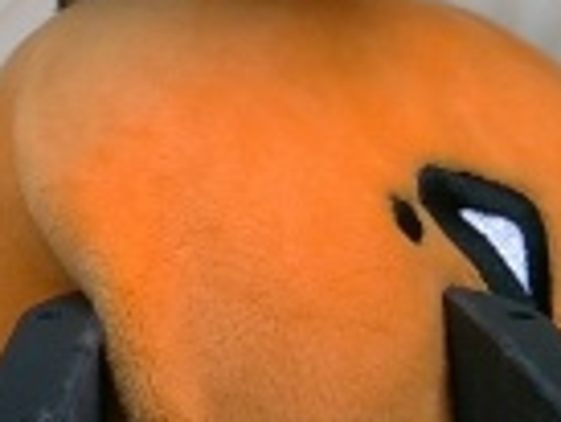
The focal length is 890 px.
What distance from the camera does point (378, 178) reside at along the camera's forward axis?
0.110 m

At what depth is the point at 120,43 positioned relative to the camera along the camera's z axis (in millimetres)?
126

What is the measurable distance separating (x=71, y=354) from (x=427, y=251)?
0.146ft

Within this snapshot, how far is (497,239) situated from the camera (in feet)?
0.379

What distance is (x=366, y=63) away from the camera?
0.134 meters

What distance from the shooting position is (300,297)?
3.76 inches

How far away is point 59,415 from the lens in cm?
7.3

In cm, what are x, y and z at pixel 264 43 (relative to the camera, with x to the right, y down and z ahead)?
(-0.3, -2.3, 12.9)

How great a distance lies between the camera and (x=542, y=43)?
335mm

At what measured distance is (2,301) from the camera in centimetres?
11.1

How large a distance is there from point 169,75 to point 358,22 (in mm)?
38

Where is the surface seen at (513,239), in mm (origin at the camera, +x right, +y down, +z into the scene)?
(29, 4, 117)

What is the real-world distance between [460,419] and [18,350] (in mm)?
47

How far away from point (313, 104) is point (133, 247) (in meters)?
0.039

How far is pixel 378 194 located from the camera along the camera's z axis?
108mm

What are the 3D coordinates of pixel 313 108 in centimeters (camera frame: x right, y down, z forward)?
(0.4, -1.4, 12.3)

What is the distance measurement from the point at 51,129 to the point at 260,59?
3.2cm
